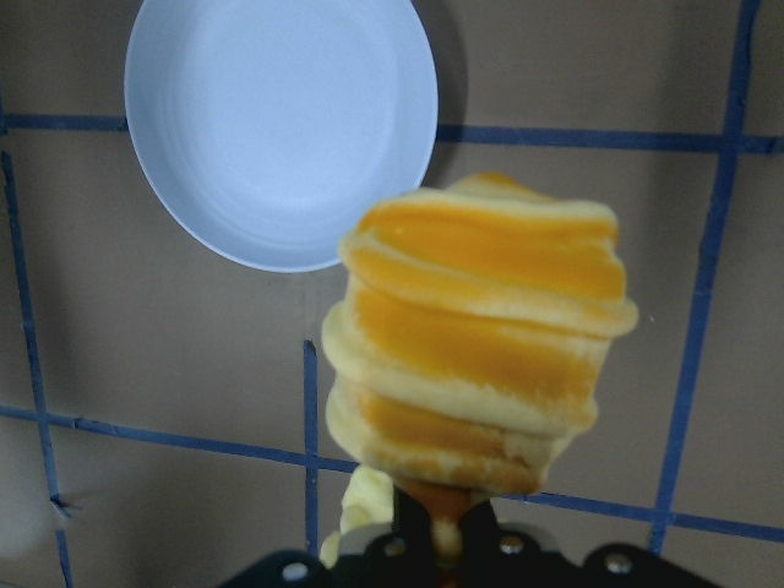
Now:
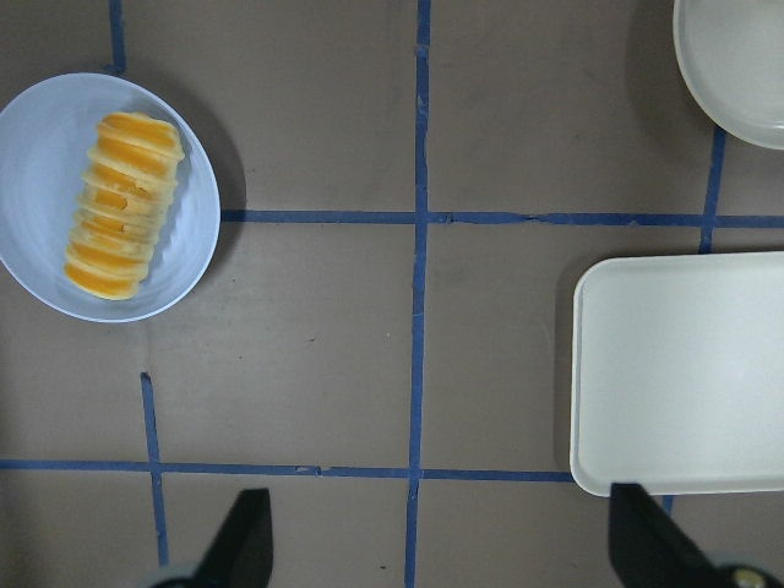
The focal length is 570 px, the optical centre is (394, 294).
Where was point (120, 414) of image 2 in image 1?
[274, 391]
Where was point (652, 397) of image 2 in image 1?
out of view
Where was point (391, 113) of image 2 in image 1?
out of view
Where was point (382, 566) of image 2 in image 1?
out of view
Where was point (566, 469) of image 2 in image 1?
out of view
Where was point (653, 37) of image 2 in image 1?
out of view
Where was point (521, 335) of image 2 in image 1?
out of view
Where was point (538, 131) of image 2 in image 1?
out of view
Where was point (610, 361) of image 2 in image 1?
out of view
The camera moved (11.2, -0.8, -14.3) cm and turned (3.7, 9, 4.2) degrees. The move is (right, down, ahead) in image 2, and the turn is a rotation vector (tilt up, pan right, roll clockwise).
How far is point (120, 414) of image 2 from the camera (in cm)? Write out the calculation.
In image 1: (274, 391)
Lens distortion: small
With the camera's turn undone = (274, 391) rotated by (-3.7, -9, -4.2) degrees = (184, 447)
Disparity in x = 184 - 120 = 64 px
Pixels from centre = 184 - 394 = -210 px
Depth = (focal length * move right - pixels from centre * move ahead) / disparity = (570 * 11.2 - (-210) * (-14.3)) / 64 = (6384 - 3003) / 64 = 3381 / 64 = 52.8 cm
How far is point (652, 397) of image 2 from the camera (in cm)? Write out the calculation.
In image 1: out of view, so can't triangulate
Estimated depth ~ 50.5 cm
